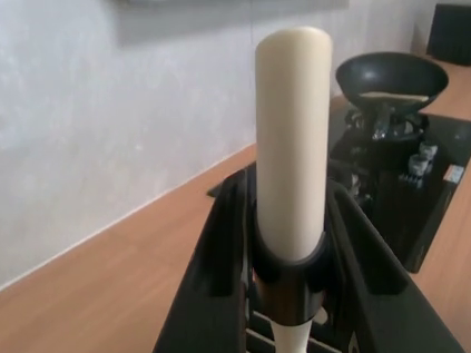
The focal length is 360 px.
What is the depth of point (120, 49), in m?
0.563
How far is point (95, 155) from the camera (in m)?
0.595
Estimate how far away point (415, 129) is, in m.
0.854
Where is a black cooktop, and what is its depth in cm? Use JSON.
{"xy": [398, 166], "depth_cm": 74.5}
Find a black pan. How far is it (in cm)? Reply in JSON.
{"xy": [385, 72], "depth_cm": 100.5}
